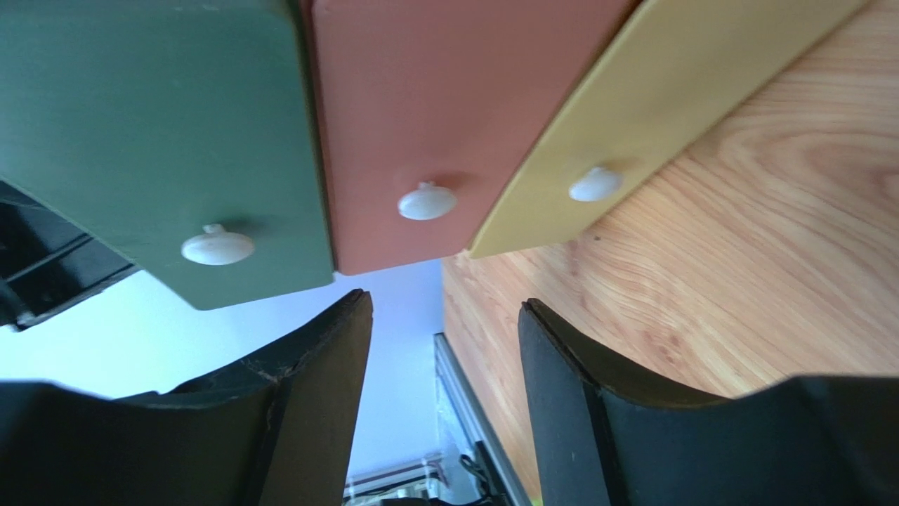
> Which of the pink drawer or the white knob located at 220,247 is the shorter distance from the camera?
The pink drawer.
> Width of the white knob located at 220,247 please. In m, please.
0.014 m.
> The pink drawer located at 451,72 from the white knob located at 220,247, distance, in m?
0.094 m.
